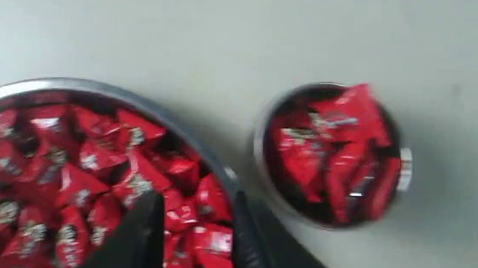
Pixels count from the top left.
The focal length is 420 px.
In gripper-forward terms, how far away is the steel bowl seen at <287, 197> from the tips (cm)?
6.6
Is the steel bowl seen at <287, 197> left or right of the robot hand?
right
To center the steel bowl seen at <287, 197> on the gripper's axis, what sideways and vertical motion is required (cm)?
right 4.0 / down 3.4
